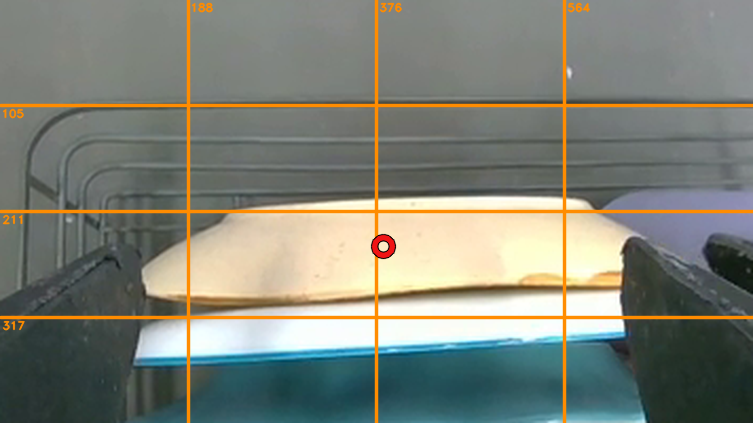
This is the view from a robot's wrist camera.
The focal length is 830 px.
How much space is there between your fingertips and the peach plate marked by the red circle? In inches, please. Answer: 3.2
